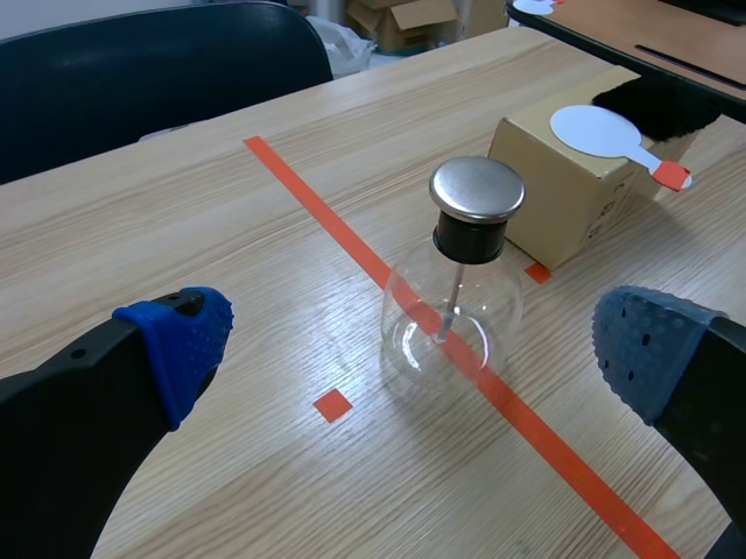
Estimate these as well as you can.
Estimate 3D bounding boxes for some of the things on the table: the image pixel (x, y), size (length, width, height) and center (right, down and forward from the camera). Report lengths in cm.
1. clear glass bottle: [452, 309], [8.1, 6.2, 15.3], [5.0, 1.1, 28.3] cm

